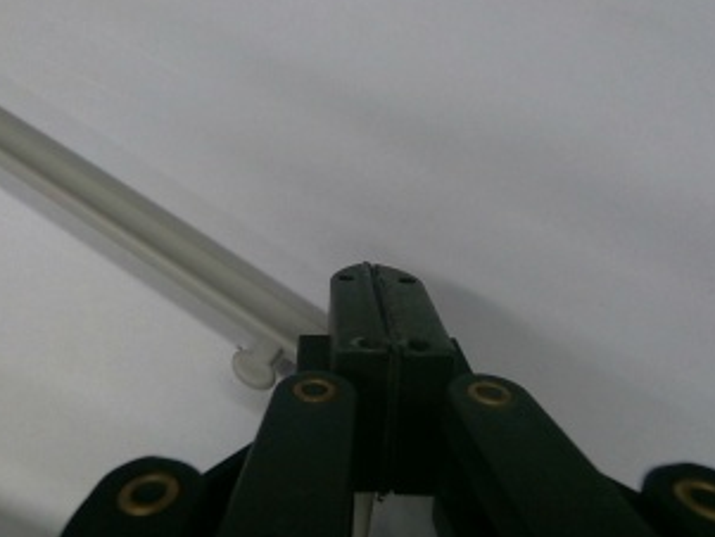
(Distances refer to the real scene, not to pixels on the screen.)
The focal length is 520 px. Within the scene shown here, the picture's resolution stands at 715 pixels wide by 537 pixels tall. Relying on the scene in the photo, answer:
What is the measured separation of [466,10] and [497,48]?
1.5 cm

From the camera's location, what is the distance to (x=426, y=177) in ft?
0.489

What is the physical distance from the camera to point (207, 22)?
0.157 metres

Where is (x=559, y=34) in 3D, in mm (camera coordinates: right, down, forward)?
(61, -72, 162)

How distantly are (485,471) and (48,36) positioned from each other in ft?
0.569

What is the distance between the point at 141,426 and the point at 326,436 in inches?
2.71

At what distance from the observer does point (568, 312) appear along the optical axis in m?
0.141

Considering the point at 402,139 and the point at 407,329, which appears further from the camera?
the point at 402,139

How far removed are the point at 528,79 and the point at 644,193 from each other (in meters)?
0.047

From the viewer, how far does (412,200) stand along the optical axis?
0.147 meters

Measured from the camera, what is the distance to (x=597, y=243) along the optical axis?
0.476ft

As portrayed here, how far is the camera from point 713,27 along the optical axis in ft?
0.532

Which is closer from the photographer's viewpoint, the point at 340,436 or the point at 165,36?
the point at 340,436

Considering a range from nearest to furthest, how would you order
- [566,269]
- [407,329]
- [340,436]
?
[340,436]
[407,329]
[566,269]

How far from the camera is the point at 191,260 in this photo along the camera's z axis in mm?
127

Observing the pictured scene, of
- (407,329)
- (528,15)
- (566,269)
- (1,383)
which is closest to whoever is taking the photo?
(407,329)

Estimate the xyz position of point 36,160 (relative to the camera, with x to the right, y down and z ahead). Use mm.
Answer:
(-87, -29, 133)

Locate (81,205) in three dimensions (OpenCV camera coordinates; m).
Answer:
(-0.071, -0.016, 0.128)

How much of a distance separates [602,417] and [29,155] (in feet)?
0.518

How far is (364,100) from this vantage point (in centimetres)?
15.4

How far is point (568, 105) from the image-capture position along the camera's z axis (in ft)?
0.511

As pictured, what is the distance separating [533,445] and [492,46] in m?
0.133

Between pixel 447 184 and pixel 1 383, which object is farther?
pixel 447 184
